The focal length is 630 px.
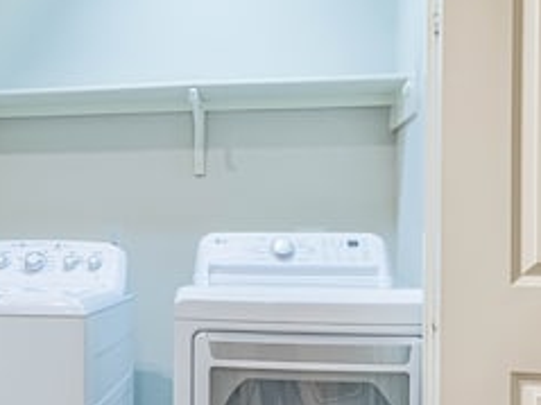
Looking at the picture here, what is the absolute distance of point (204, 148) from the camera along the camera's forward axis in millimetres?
2435

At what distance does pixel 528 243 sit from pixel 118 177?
64.2 inches

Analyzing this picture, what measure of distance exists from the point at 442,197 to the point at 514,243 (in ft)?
0.47

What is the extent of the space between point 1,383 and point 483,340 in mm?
1038

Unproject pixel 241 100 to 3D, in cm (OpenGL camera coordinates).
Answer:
(-13, 37, -238)

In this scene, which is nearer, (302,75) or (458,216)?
(458,216)

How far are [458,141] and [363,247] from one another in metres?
0.96

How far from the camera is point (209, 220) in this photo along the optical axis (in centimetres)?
243

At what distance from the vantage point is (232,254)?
7.07 feet

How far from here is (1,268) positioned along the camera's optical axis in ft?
6.54

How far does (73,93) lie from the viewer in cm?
221

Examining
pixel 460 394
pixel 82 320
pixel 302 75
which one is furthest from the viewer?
pixel 302 75

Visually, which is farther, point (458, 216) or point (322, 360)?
point (322, 360)

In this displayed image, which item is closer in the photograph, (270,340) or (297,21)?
(270,340)

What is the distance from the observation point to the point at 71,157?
2441 millimetres

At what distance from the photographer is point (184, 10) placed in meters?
2.49

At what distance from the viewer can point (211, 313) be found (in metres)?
1.46

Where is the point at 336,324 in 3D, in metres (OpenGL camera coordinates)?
(0.14, -0.28, -1.46)

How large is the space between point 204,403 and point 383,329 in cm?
44

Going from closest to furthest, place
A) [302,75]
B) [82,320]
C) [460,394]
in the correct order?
[460,394] < [82,320] < [302,75]

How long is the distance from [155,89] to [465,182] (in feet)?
4.36

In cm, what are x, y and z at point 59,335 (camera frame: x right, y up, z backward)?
(-50, -31, -140)

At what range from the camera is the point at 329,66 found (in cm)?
248
